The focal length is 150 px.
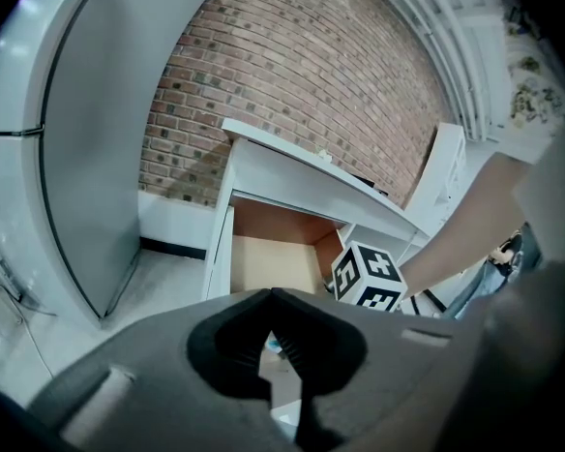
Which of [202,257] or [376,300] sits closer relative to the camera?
[376,300]

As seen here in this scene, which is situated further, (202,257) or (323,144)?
(202,257)

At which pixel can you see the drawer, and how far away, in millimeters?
[268, 260], 358 millimeters

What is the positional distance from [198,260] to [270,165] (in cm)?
87.0

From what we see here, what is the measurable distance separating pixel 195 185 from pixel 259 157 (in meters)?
0.642

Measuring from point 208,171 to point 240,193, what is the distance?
1.863 feet

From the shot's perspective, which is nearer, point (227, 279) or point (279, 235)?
point (227, 279)

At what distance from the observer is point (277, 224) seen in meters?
0.333

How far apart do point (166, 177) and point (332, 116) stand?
3.199 feet

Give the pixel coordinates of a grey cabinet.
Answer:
(60, 167)

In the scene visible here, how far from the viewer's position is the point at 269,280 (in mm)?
333

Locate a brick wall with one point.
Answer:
(302, 71)

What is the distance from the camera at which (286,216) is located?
31.3cm

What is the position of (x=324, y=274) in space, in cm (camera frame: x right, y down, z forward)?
(12.4, 14.2, 41.6)

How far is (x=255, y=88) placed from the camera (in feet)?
1.732

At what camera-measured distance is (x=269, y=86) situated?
0.539 m

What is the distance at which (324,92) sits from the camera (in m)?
0.622

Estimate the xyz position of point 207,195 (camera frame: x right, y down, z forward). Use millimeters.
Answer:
(-408, -163, 730)

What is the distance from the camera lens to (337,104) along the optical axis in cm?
67.5

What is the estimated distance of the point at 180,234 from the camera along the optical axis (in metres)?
0.742
